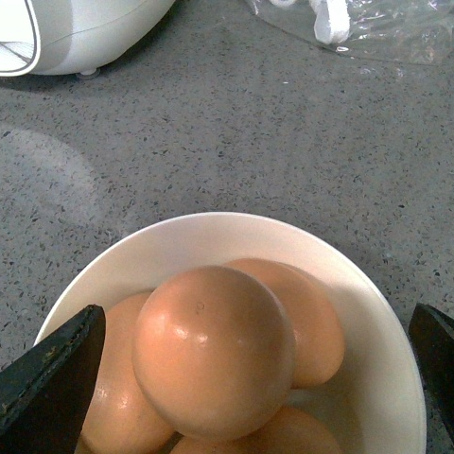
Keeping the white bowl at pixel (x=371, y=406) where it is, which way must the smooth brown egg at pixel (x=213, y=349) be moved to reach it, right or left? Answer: Right
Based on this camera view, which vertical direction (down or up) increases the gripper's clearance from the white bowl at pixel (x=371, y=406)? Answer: Up
